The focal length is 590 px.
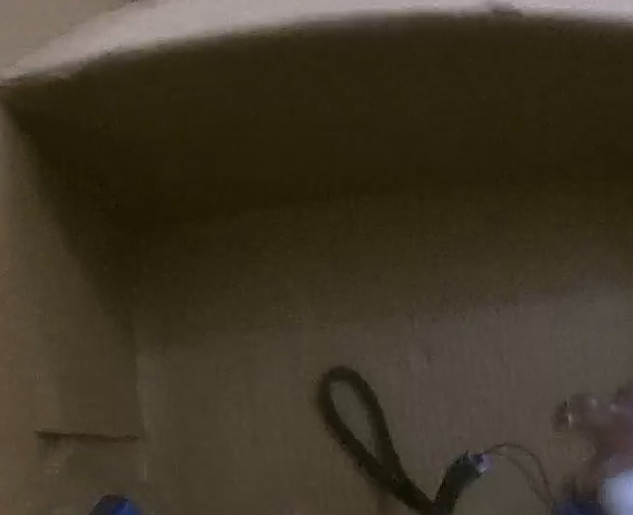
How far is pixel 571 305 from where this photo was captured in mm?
211

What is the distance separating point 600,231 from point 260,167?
0.14 m

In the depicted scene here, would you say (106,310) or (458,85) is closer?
(458,85)

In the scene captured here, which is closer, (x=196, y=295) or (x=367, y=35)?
(x=367, y=35)

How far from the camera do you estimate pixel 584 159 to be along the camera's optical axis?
20.8 centimetres

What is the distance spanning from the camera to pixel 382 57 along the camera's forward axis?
0.460 ft

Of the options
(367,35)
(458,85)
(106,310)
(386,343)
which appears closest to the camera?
(367,35)

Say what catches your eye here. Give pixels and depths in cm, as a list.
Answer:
- black strap (385, 446): 19.8 cm
- open cardboard box (49, 282): 14.6 cm

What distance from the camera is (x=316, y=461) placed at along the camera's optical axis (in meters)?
0.20

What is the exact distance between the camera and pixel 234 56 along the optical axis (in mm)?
133

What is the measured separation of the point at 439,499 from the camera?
19.1cm

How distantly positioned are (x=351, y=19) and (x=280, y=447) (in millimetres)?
141

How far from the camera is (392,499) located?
0.19 meters

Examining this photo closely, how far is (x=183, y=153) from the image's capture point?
172 millimetres

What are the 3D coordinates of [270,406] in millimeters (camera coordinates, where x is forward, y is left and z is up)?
(203, 16, -52)

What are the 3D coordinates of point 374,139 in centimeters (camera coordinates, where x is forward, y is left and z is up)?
(18.2, -1.8, 3.7)

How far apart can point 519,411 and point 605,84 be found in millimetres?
118

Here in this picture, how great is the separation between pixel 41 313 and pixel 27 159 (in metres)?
0.04
